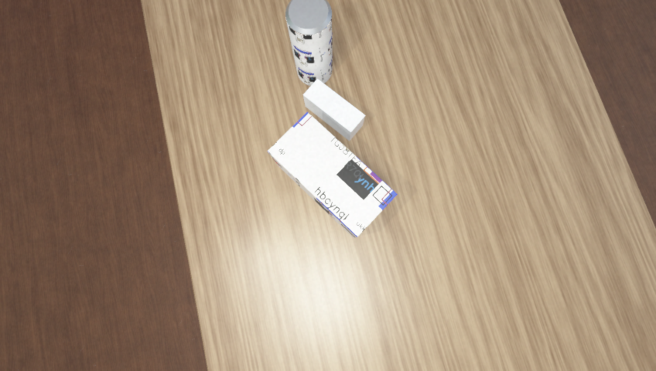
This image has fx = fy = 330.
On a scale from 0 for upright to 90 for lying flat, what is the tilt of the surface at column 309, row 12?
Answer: 90°.
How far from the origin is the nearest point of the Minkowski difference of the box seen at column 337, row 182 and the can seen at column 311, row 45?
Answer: 71 millimeters.
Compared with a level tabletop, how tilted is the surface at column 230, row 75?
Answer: 0°.
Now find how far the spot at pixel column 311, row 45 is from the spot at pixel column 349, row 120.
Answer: 107 millimeters.
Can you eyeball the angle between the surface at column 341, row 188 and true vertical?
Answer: 90°.
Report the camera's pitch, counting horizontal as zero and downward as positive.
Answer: 80°.
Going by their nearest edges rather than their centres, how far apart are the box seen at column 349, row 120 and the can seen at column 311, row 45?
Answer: 7 millimeters.
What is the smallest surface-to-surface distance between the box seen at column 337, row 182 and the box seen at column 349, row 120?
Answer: 25 millimeters.
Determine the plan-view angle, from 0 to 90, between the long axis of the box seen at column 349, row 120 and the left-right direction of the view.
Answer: 40°.
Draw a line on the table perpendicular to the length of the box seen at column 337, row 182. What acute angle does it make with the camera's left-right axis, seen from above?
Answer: 42°.
